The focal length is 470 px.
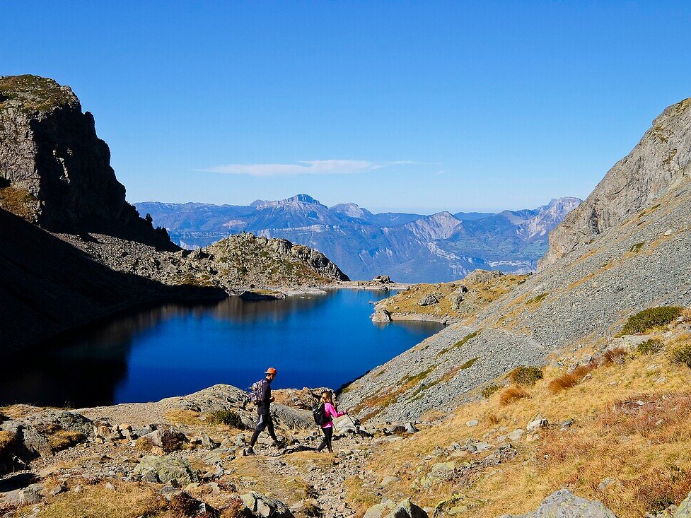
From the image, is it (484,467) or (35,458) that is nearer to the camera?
(484,467)

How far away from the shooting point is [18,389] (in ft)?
251

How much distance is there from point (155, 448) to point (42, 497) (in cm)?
1122

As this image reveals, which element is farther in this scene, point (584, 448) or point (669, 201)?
point (669, 201)

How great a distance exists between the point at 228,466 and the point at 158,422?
11.5 m

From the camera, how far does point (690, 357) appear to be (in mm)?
18062

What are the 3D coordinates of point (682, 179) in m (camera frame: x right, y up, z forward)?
(48.52, 11.48, 67.64)

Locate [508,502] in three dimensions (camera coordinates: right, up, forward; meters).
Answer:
(4.30, -6.45, 12.44)

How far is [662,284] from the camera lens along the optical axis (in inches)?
1381

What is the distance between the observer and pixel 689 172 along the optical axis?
226ft

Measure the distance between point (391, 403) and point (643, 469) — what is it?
38.7 m

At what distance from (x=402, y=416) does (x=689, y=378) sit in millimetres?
27829

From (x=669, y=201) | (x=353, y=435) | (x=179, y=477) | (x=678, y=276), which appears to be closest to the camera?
(x=179, y=477)

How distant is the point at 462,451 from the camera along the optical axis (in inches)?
743

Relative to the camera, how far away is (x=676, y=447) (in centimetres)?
1139

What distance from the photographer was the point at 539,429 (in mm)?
18013

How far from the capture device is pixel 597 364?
2366cm

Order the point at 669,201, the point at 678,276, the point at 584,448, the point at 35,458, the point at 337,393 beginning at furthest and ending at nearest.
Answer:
1. the point at 337,393
2. the point at 669,201
3. the point at 678,276
4. the point at 35,458
5. the point at 584,448

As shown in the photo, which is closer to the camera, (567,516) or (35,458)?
(567,516)

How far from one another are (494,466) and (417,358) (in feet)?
147

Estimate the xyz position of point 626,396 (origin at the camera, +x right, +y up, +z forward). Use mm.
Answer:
(10485, -5140, 17521)

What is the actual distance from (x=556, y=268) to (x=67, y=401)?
7239 cm

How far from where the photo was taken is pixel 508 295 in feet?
227
